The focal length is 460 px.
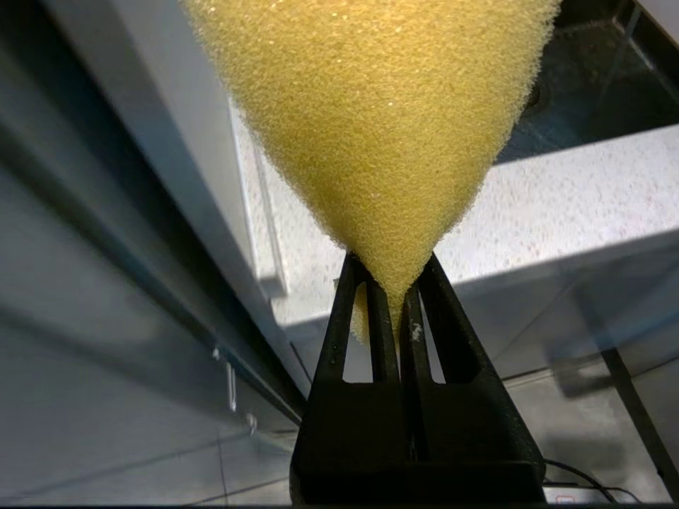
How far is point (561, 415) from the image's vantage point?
1.034 m

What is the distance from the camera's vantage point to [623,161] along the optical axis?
1.325 feet

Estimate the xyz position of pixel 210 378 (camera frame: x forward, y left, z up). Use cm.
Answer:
(31.1, 8.6, -8.4)

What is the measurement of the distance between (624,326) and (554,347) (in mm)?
112

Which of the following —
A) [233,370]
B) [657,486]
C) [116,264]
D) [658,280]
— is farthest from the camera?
[657,486]

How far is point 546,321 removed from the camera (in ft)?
1.845

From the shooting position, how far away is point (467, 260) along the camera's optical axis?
0.367m

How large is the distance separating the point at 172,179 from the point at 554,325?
0.555 m

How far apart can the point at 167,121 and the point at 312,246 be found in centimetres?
19.5

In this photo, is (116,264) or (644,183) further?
(644,183)

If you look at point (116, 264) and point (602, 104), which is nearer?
point (116, 264)

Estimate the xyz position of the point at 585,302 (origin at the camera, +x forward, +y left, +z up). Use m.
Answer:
(0.525, -0.287, -0.056)

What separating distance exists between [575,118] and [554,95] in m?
0.058

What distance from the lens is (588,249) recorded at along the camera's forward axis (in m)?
0.367

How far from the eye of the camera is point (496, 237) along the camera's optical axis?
0.375 metres

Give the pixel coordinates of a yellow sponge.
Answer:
[373,120]

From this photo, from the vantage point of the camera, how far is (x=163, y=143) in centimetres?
18.2

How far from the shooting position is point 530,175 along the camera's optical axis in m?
0.400
